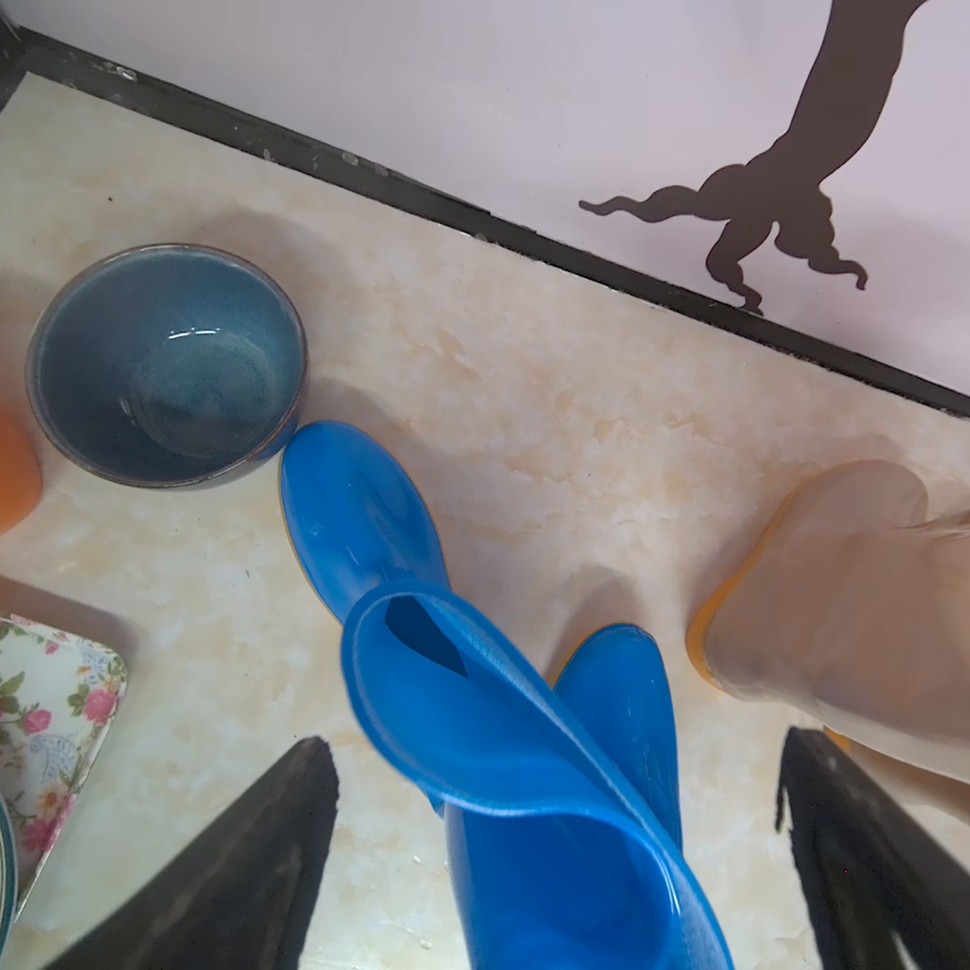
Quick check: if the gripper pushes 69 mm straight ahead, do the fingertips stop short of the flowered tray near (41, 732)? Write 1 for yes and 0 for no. 1
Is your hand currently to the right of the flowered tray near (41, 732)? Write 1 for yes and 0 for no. 1
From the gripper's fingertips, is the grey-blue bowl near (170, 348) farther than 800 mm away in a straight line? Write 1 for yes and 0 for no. 0
